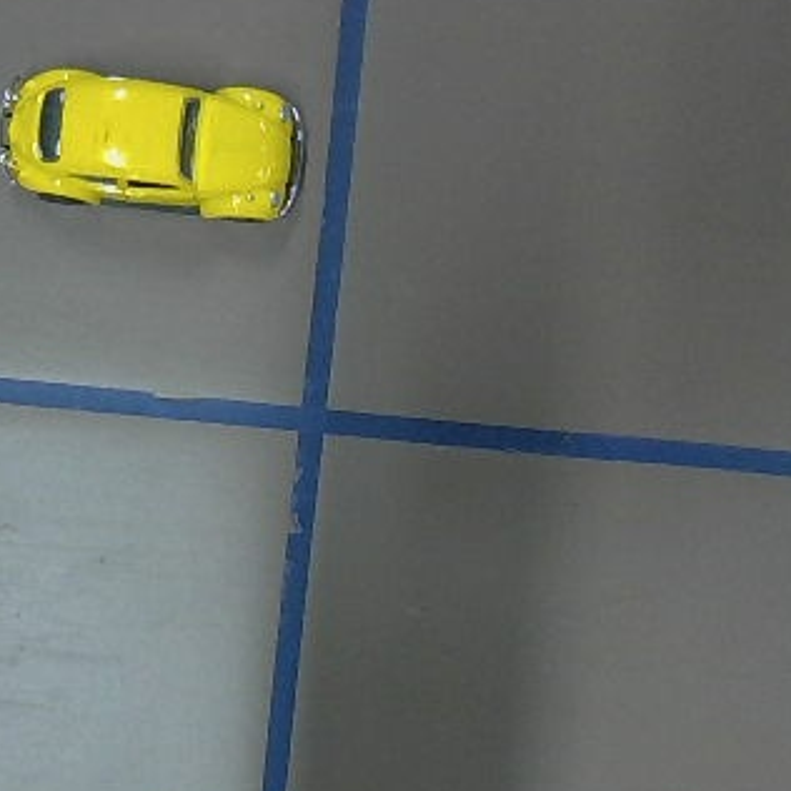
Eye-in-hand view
Operator: The yellow beetle car width, in inches?
Robot: ~1.7 inches.
Operator: How long is the yellow beetle car from one end to the other, in inches?
Robot: ~4.5 inches.
